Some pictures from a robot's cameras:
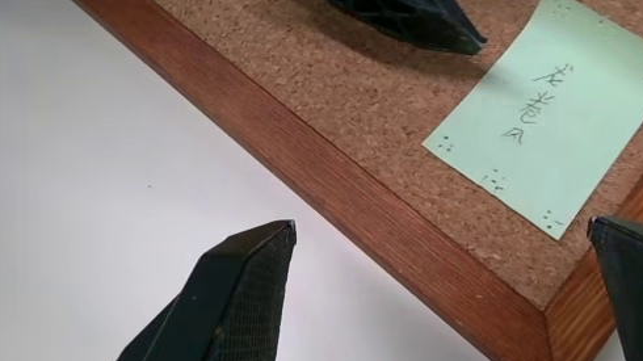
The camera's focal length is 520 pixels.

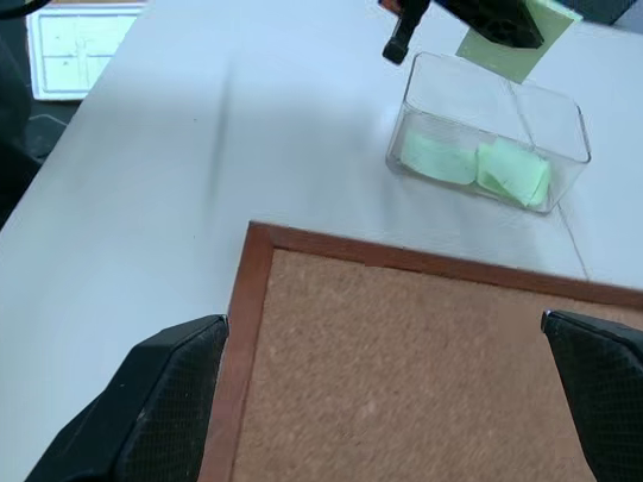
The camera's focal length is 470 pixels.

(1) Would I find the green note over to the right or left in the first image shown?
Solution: right
